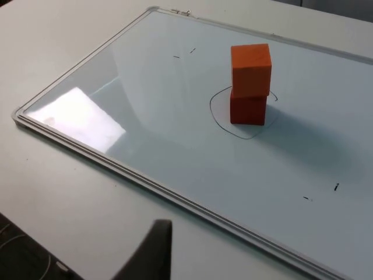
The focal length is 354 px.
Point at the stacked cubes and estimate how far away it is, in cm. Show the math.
Location: (251, 85)
Edge pixels: (249, 124), (251, 44)
Size in pixels = √((251 − 249)² + (124 − 44)²) = 80 px
True size ≈ 11.2 cm
Depth = focal length × true size / size in pixels = 354 × 11.2 / 80 = 49.6 cm
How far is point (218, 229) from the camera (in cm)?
42.3
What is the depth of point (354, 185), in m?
0.440
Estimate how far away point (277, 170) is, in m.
0.466
